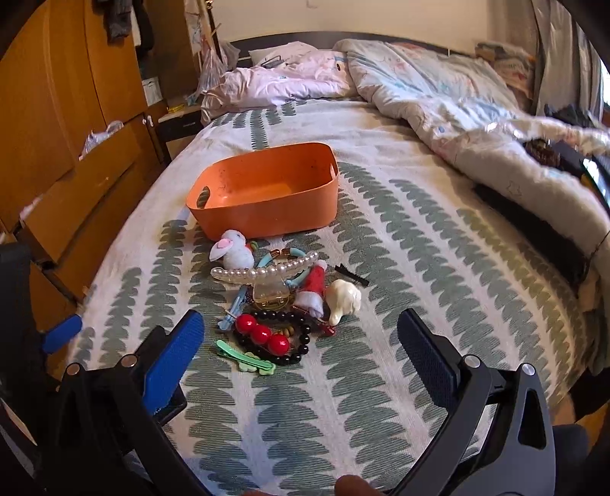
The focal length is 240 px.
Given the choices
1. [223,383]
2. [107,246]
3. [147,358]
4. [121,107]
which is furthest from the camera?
[121,107]

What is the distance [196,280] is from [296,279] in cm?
12.6

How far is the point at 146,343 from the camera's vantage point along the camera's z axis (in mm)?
72

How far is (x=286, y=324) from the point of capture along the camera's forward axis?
8.36 inches

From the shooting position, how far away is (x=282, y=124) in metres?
0.67

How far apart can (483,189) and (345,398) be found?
433mm

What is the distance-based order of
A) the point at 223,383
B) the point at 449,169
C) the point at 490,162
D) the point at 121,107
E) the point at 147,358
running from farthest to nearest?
the point at 121,107 > the point at 449,169 > the point at 490,162 > the point at 223,383 > the point at 147,358

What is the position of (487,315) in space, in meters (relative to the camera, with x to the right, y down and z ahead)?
(0.194, 0.072, 0.179)

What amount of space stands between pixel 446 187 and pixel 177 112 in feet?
5.58

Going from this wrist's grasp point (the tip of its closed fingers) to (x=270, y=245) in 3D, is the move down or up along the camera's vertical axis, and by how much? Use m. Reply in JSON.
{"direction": "up", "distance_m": 0.037}

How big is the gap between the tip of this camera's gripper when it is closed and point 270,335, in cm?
8.1

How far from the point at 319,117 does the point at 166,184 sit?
1.715 feet

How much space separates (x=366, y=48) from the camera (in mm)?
888

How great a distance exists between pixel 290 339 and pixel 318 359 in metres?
0.03

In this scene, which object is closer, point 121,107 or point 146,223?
point 146,223

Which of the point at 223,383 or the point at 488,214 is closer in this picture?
the point at 223,383

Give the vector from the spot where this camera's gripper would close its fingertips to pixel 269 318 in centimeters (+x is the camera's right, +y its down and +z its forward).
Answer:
(-3.1, 3.3, 8.7)

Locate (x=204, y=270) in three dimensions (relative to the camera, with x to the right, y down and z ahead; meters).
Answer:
(-0.121, 0.031, 0.278)

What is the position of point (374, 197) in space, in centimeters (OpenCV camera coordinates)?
(10.4, -6.8, 31.9)

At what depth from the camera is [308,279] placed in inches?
8.92

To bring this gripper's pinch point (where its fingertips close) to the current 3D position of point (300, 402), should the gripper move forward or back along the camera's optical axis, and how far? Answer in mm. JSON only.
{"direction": "forward", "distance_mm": 32}

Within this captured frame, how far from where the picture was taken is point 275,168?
1.232 feet

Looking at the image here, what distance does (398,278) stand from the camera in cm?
23.1

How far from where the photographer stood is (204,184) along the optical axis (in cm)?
34.0

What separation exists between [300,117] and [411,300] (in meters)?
0.71

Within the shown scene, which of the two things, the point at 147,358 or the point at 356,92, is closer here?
the point at 147,358

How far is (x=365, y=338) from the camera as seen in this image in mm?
196
